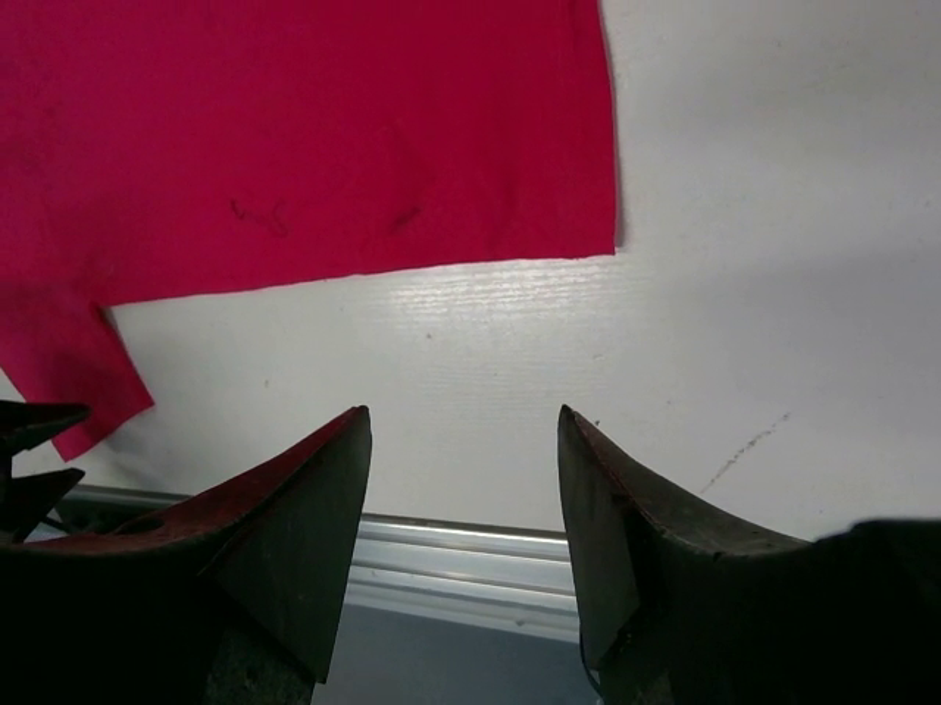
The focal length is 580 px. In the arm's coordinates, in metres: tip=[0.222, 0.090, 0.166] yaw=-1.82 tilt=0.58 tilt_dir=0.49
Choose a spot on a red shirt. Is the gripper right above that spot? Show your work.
Red shirt: at (294, 132)
Where the gripper would land: (607, 256)
Gap right in the image ≈ -0.176 m
Gap up in the image ≈ 0.050 m
Image right, in the arm's axes = (cos(yaw), sin(yaw)) = (cos(-1.82), sin(-1.82)) = (-0.247, -0.969)
Image up, in the arm's axes = (-sin(yaw), cos(yaw)) = (0.969, -0.247)
Move = gap right × image right + gap up × image up = -0.176 × (-0.247, -0.969) + 0.050 × (0.969, -0.247) = (0.092, 0.158) m
Goal = tip + move = (0.222, 0.090) + (0.092, 0.158) = (0.314, 0.248) m
Length of the move = √(0.092² + 0.158²) = 0.183 m
Lined up (within 0.02 m)? 0.183 ≥ 0.02, so no
